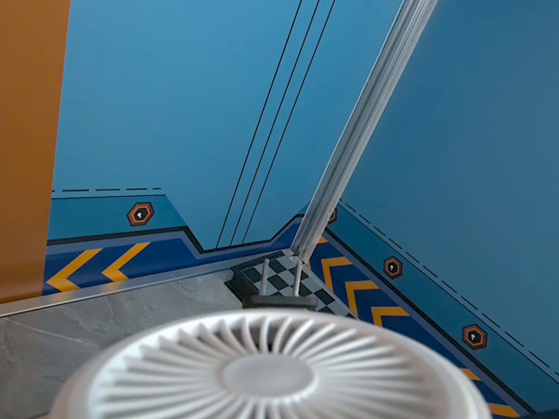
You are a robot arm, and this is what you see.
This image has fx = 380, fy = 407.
Input: How far do you reckon the point at 84,321 is from the point at 167,105?
[a] 15.7 centimetres [b] 31.3 centimetres [c] 22.2 centimetres
Output: b
Input: At what distance from the camera does the point at 468,150 appear?
[a] 108.6 centimetres [b] 72.2 centimetres
Output: b
Input: The point at 286,23: more than 40 centimetres from the lens or not?
[a] Yes [b] No
Output: a
Input: i need the depth for the point at 112,244
[a] 31.5 centimetres [b] 116.5 centimetres [c] 60.6 centimetres
Output: c
